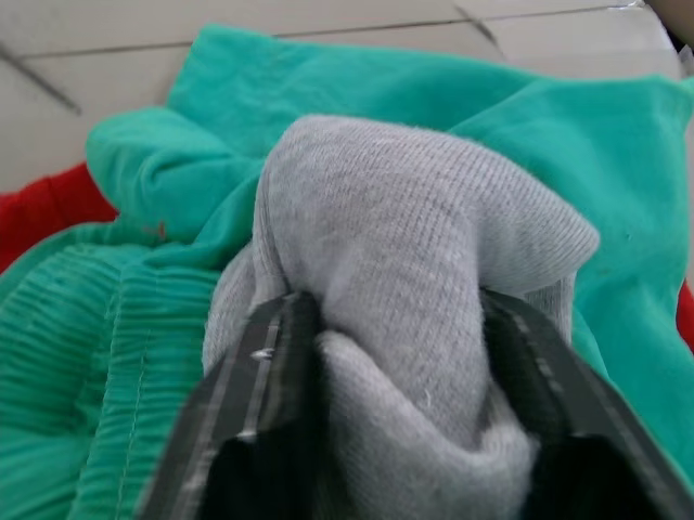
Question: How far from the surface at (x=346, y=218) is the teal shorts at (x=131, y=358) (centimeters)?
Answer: ~5.6cm

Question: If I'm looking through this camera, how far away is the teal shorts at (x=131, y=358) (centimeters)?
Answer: ~9.2cm

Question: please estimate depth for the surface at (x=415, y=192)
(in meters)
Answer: ~0.073m

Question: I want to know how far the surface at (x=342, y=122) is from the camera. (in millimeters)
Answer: ~89mm

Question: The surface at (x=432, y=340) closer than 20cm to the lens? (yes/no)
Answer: Yes

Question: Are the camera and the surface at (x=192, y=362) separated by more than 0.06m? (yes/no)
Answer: Yes

